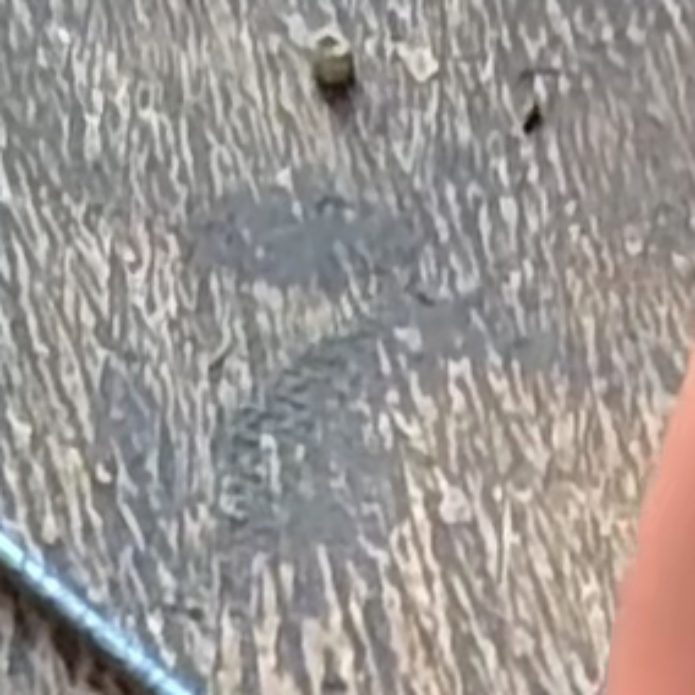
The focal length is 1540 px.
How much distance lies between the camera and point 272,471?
581mm

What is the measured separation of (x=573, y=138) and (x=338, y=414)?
0.512 feet

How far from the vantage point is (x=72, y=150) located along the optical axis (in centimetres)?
63.4

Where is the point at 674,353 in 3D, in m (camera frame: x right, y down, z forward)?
(0.126, 0.002, 0.602)

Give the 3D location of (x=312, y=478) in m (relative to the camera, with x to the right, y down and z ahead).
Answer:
(-0.013, 0.049, 0.580)

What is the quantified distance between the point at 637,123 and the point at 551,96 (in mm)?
37

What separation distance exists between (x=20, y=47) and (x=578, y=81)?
239 mm

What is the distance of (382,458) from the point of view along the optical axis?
0.585 metres

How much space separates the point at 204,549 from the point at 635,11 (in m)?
0.298

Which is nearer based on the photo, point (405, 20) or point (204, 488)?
point (204, 488)

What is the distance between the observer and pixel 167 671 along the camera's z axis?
1.788 ft

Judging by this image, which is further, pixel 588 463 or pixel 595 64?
pixel 595 64

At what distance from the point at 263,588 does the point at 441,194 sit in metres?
0.177

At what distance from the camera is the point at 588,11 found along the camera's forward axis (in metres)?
0.663

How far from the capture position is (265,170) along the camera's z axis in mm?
632

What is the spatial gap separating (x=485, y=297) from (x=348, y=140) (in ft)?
0.292

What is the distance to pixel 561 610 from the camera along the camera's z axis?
561 millimetres

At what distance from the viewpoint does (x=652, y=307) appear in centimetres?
61.1

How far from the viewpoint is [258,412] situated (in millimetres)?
590

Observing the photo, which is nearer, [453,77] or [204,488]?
[204,488]

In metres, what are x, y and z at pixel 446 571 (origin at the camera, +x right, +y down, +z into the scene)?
(0.036, 0.081, 0.568)
